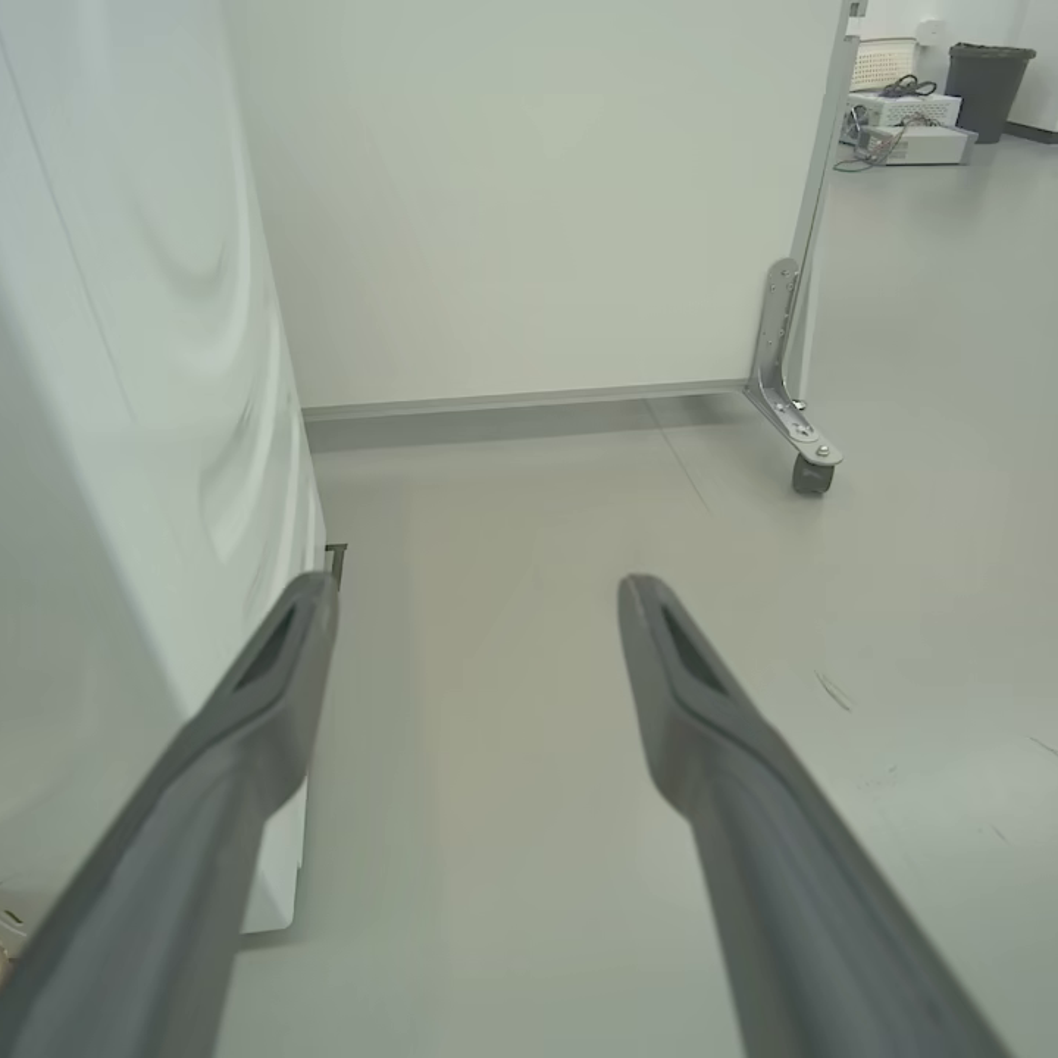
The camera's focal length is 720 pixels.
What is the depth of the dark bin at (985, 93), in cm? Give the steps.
Physical span ≈ 29.9 cm
Edges: (945, 88), (1015, 97)
Span in pixels = sqrt((1015 - 945)^2 + (97 - 88)^2) = 71 px
Distance from the camera = focal length * physical span / span in pixels = 720 * 29.9 / 71 = 303.2 cm
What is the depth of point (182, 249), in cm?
39.4
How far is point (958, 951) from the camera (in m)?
0.466
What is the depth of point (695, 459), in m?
0.986
